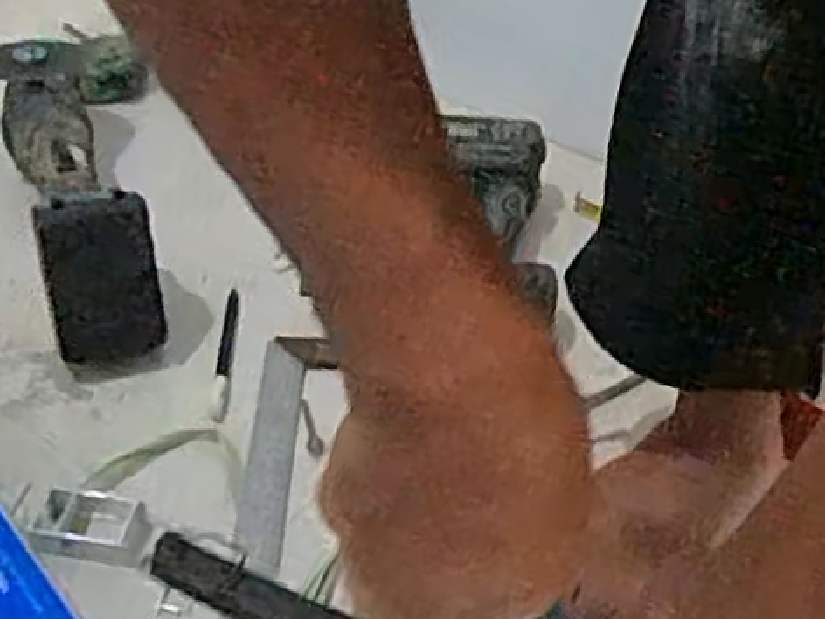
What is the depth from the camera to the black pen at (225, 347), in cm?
81.0
